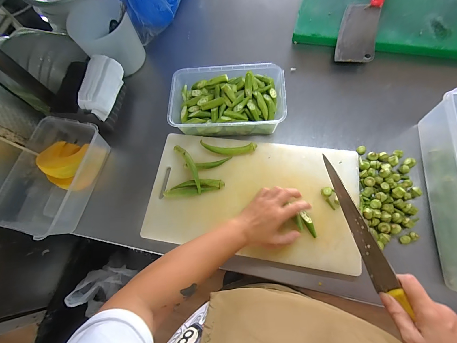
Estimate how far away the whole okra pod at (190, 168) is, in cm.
48.7
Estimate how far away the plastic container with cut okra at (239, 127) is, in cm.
52.0
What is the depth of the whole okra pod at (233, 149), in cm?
50.2
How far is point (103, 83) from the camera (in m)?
0.49
